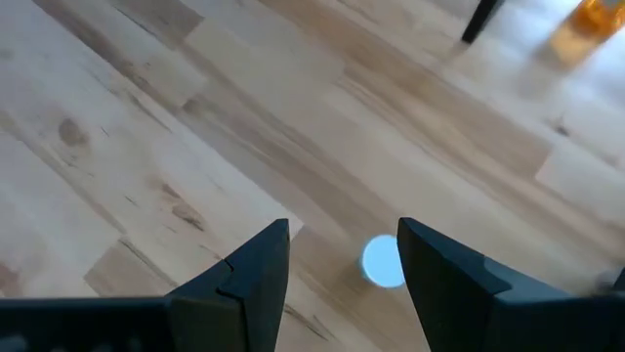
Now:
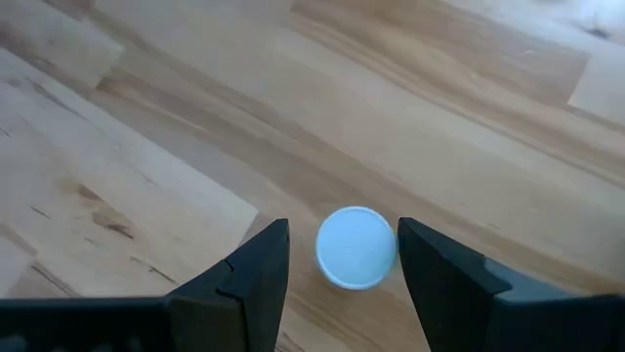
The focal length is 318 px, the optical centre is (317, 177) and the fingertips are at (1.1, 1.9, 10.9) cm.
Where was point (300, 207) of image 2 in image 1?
[335, 225]
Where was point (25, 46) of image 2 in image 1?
[126, 64]
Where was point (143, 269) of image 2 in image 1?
[209, 255]
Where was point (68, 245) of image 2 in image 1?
[151, 229]
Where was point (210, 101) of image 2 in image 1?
[272, 133]
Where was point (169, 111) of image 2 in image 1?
[239, 136]
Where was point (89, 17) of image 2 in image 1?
[181, 49]
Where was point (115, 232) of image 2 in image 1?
[189, 224]
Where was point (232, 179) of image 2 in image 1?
[285, 197]
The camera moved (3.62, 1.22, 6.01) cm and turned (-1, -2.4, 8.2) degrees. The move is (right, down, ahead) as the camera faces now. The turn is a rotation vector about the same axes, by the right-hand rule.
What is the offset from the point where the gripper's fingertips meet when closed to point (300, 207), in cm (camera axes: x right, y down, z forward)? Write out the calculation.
In image 1: (335, 225)
Lens distortion: small
Corrected for the turn = (335, 225) rotated by (1, 2.4, -8.2) degrees = (355, 216)
Disparity in x = 355 − 300 = 55 px
Pixels from centre = 355 − 317 = 38 px
Depth = (focal length × move right − pixels from centre × move ahead) ÷ disparity = (318 × 3.62 − 38 × 6.01) ÷ 55 = (1151.16 − 228.38) ÷ 55 = 922.78 ÷ 55 = 16.8 cm
Right of the camera = (x − centre x) × depth ÷ focal length = (300 − 317) × 16.8 ÷ 318 = -0.9 cm
Down from the camera = (y − centre y) × depth ÷ focal length = (207 − 177) × 16.8 ÷ 318 = 1.6 cm
From the fingertips = (right, down, depth) − fingertips = (-0.9, 1.6, 16.8) − (1.1, 1.9, 10.9) = (-2.0, -0.3, 5.9) cm
Between the fingers? no
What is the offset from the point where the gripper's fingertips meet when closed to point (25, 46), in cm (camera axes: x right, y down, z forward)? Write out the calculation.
In image 1: (126, 64)
Lens distortion: small
Corrected for the turn = (126, 64) rotated by (1, 2.4, -8.2) degrees = (129, 88)
Disparity in x = 129 − 25 = 104 px
Pixels from centre = 129 − 317 = -188 px
Depth = (focal length × move right − pixels from centre × move ahead) ÷ disparity = (318 × 3.62 − (-188) × 6.01) ÷ 104 = (1151.16 − (-1129.88)) ÷ 104 = 2281.04 ÷ 104 = 21.9 cm
Right of the camera ≈ -20.3 cm
Down from the camera ≈ -9.1 cm
From the fingertips = (right, down, depth) − fingertips = (-20.3, -9.1, 21.9) − (1.1, 1.9, 10.9) = (-21.4, -11.0, 11.0) cm
Between the fingers? no
